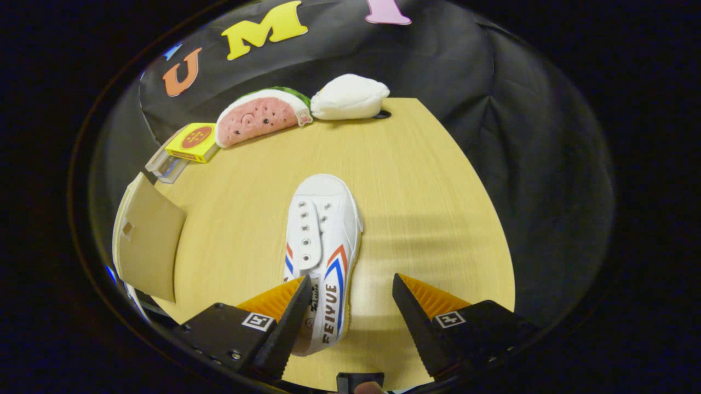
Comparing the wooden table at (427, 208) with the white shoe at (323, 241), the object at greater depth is the wooden table.
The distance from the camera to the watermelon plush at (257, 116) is 343 mm.
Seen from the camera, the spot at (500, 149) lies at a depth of 479 mm.
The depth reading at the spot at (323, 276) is 137 mm.
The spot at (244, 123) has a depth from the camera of 347 mm.
